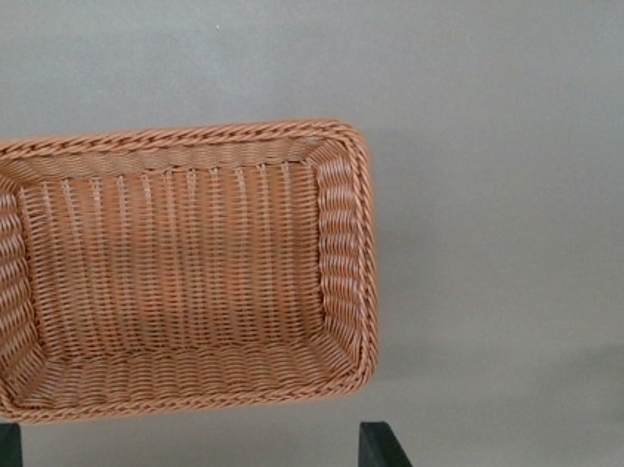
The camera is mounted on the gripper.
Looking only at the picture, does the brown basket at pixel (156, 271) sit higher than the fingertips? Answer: yes
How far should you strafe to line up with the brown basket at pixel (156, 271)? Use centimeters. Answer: 5.8 centimeters left
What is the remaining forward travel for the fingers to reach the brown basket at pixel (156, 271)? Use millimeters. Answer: 372 millimeters
